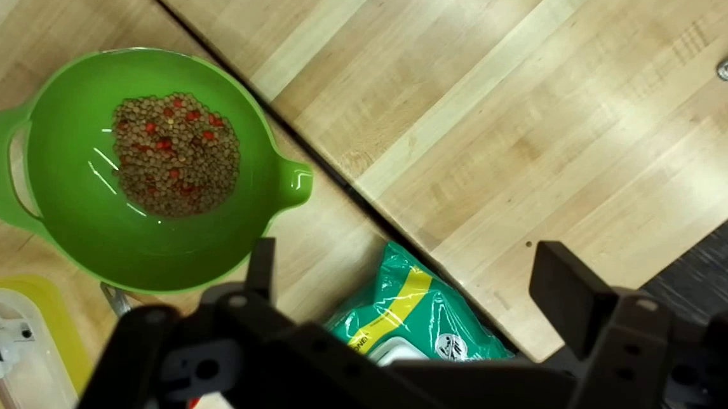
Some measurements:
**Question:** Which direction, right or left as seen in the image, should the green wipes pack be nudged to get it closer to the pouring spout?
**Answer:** left

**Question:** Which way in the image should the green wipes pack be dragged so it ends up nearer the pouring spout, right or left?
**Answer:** left

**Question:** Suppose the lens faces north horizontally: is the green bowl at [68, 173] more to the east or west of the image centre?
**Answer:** west

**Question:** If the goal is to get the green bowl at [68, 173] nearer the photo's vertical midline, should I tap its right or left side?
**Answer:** left

